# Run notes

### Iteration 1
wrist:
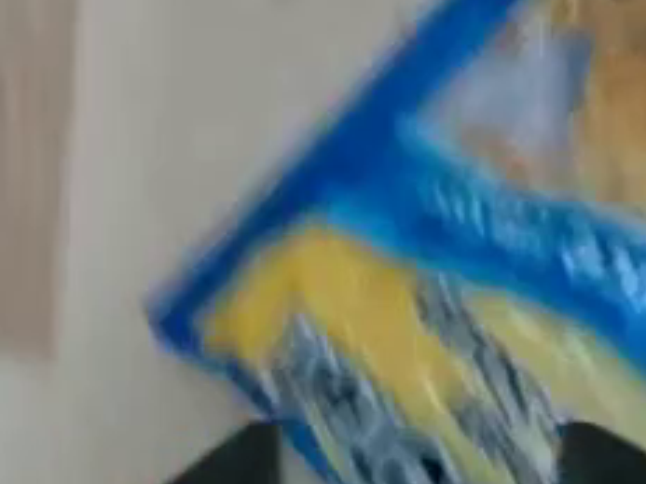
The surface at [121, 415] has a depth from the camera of 18.5 centimeters.
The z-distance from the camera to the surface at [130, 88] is 20.4 centimeters.
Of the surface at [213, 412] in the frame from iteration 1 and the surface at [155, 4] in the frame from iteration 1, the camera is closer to the surface at [213, 412] in the frame from iteration 1.

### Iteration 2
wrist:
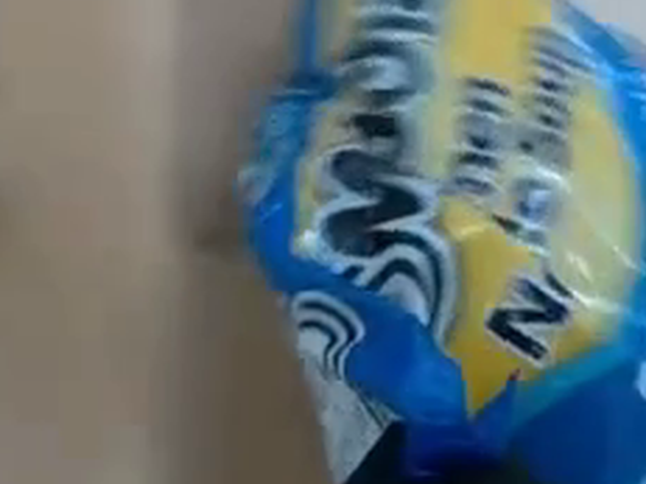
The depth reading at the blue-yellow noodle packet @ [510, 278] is 10.9 centimeters.
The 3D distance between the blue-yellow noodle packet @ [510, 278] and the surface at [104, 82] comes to 9.1 centimeters.
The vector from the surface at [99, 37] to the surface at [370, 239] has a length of 8.6 centimeters.

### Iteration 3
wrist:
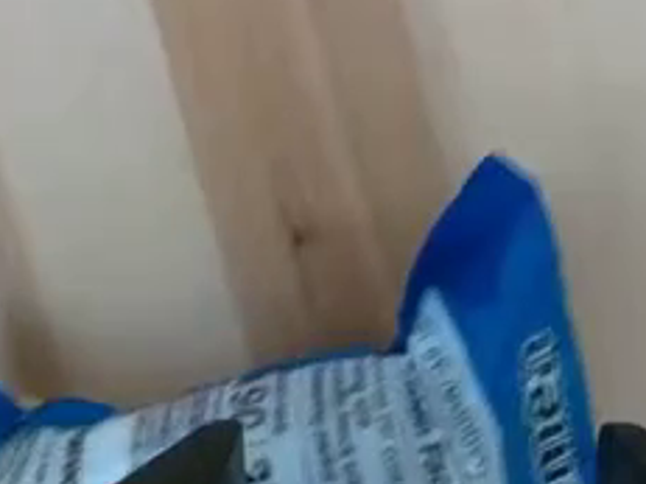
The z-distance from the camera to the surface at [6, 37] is 14.3 centimeters.
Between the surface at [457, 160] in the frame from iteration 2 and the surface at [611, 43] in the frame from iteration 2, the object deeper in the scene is the surface at [611, 43] in the frame from iteration 2.
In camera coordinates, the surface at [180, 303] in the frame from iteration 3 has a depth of 14.7 centimeters.
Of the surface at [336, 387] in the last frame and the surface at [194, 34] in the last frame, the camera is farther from the surface at [194, 34] in the last frame.
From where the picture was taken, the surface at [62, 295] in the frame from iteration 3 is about 15.1 centimeters away.
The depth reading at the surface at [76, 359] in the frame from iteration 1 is 19.0 centimeters.
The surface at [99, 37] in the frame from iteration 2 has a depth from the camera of 17.2 centimeters.
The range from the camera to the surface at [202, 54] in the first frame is 20.3 centimeters.
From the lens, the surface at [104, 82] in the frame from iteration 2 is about 16.7 centimeters away.
